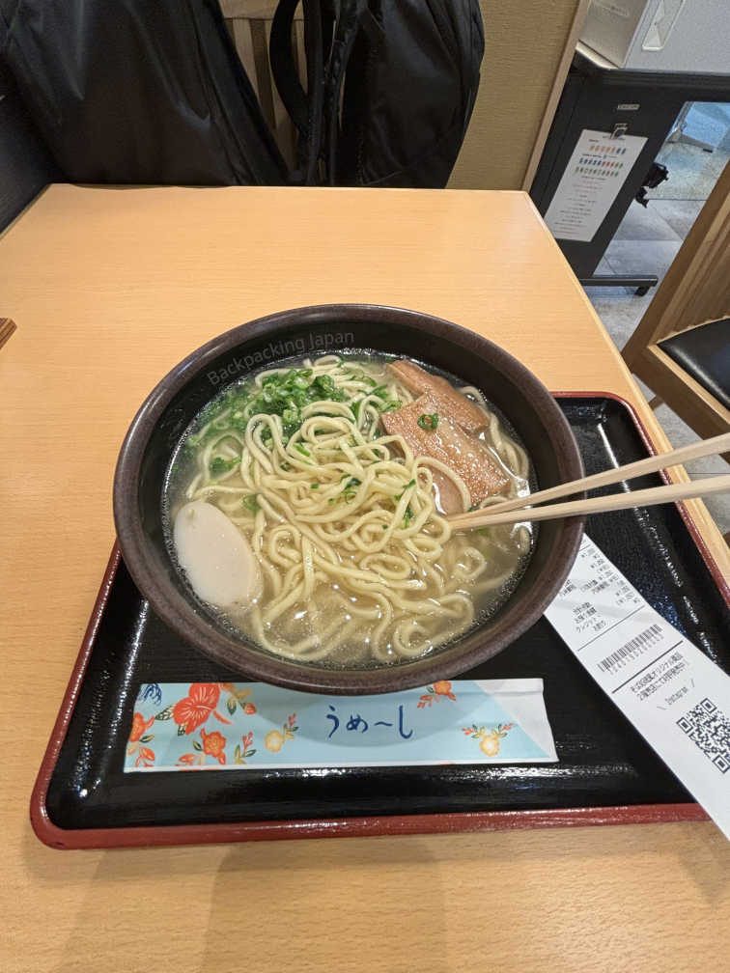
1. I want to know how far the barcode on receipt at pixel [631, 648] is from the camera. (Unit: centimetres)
around 27.2 cm
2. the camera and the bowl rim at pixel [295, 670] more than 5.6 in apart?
yes
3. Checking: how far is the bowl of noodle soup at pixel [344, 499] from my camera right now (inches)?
around 12.1 in
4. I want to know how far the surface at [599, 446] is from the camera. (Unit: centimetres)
around 35.2 cm
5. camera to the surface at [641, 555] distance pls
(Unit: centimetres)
around 30.8 cm
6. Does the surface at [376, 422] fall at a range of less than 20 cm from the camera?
no
